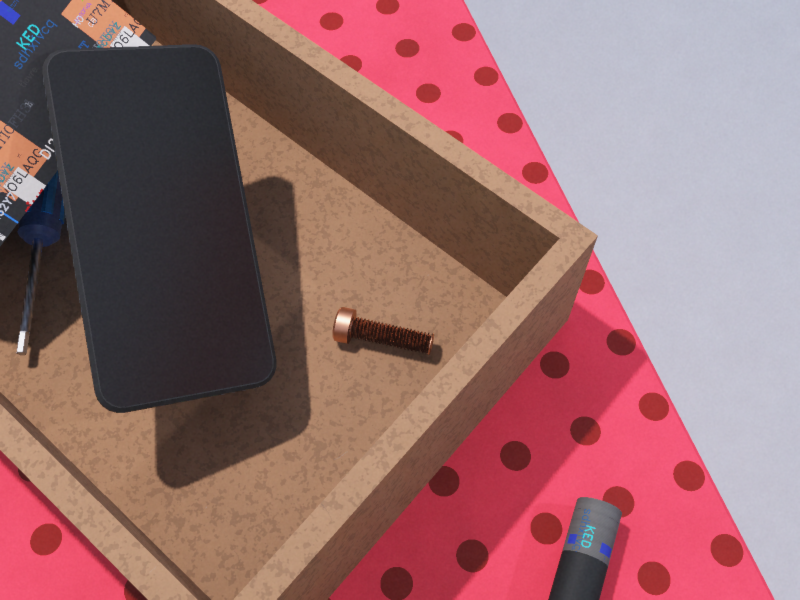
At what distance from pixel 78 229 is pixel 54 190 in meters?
0.09

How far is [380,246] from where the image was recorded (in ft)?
1.38

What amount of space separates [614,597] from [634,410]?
0.259 ft

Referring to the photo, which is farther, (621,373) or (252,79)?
(252,79)

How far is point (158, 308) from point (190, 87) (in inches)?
3.62

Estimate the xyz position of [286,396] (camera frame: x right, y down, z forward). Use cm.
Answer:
(-4.9, 4.2, 38.7)

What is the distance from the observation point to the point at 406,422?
1.004ft

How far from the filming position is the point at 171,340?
0.34 meters

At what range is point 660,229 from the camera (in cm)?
124.3

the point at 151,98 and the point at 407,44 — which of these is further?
the point at 407,44

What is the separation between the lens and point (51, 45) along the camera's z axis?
351mm

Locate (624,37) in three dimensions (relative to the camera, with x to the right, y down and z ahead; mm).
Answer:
(351, -410, 1398)

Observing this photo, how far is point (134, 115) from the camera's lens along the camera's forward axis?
352mm

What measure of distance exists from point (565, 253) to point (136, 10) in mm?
274

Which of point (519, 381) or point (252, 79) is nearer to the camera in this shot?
point (519, 381)

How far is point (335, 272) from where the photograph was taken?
1.358ft

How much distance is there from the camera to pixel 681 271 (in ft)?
3.98
